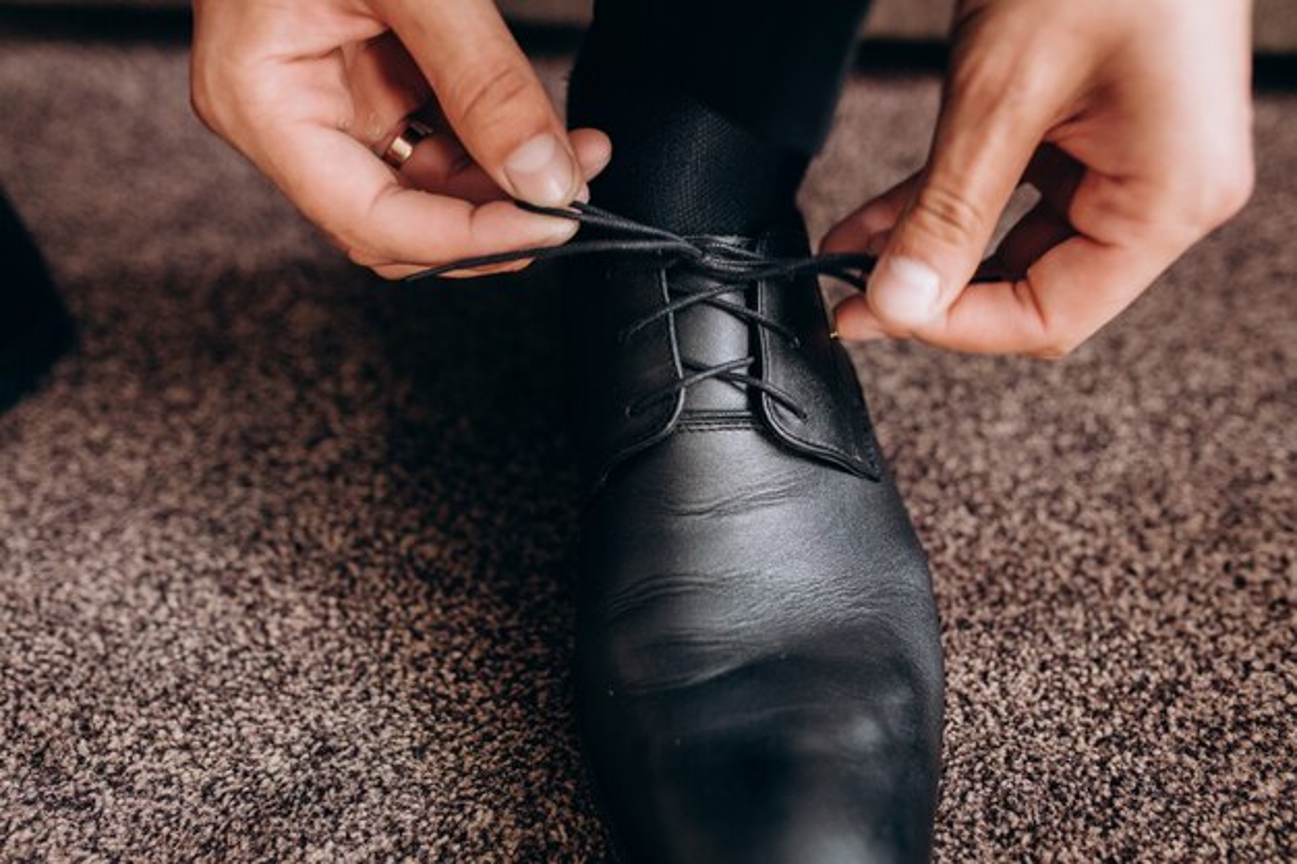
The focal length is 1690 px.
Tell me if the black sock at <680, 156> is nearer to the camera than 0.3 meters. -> No.
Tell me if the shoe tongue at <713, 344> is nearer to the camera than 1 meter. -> Yes.
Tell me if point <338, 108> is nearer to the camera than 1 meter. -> Yes.
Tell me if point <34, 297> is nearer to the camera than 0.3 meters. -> No.
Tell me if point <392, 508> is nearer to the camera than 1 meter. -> Yes.
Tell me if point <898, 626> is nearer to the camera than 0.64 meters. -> Yes.
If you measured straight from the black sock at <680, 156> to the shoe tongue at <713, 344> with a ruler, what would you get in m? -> Approx. 0.054 meters.
